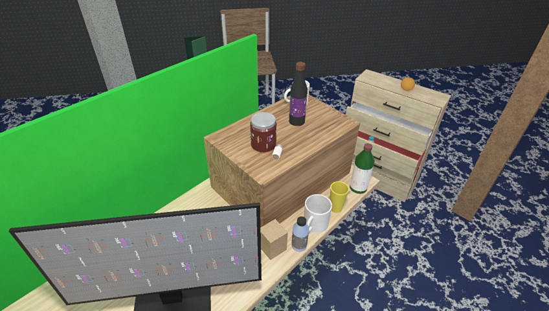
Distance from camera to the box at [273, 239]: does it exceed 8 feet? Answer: no
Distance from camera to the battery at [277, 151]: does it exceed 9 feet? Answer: no
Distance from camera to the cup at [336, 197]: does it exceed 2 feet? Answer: yes
